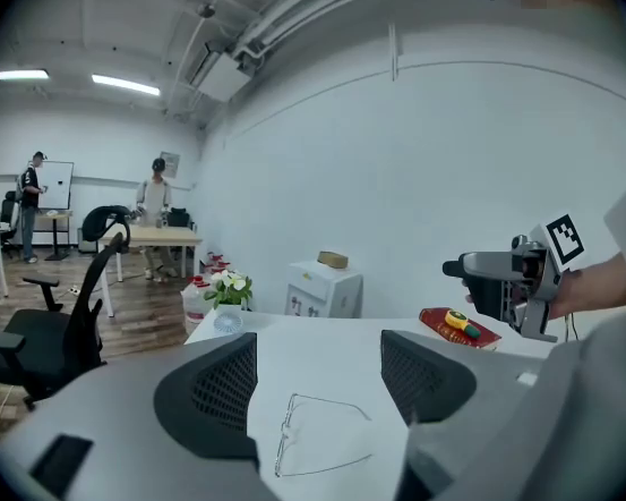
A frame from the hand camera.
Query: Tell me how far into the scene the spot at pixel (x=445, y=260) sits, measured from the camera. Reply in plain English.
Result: Around 65.8 cm.
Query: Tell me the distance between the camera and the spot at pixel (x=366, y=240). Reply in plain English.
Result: The camera is 92.7 cm from the spot at pixel (x=366, y=240).
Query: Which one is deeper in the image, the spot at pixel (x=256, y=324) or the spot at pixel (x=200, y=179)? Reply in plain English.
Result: The spot at pixel (x=200, y=179) sits farther back.
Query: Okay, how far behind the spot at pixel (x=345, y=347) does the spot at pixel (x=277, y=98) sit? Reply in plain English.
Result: That's about 117.6 cm.
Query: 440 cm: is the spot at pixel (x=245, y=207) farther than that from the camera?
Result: no
